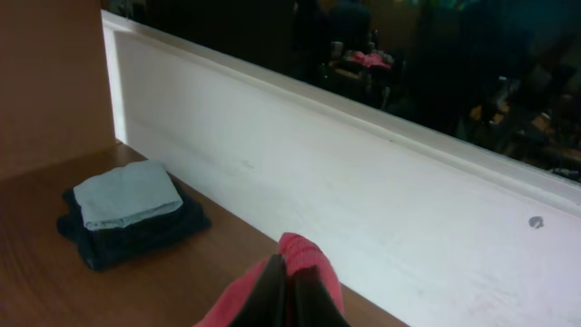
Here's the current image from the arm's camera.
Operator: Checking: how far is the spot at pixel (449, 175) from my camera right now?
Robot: About 0.470 m
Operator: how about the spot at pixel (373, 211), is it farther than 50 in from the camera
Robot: No
